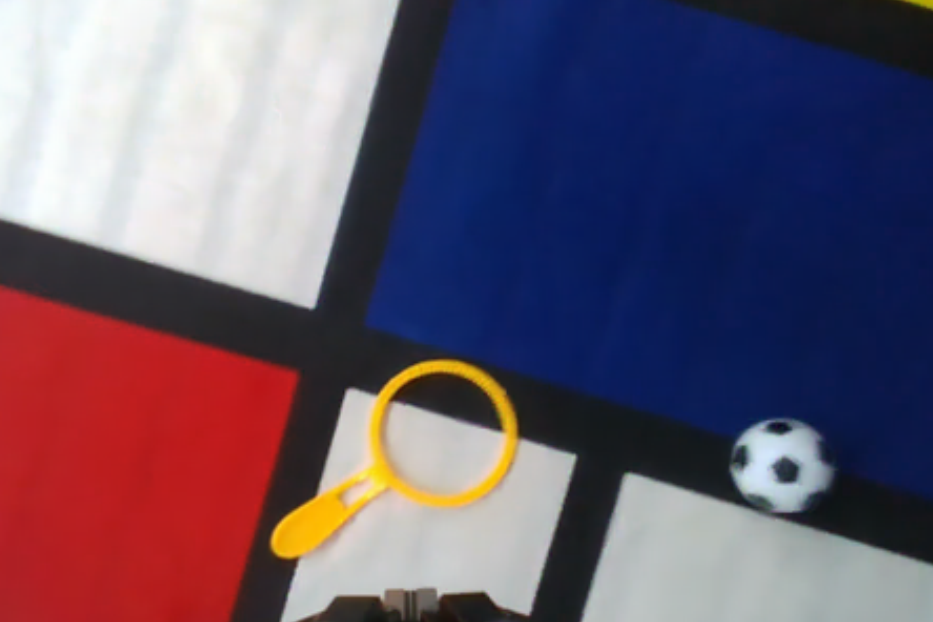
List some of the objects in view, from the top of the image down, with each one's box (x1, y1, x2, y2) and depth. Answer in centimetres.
1. yellow magnifying glass: [271, 359, 519, 559], 38.3 cm
2. small soccer ball: [731, 418, 836, 513], 34.8 cm

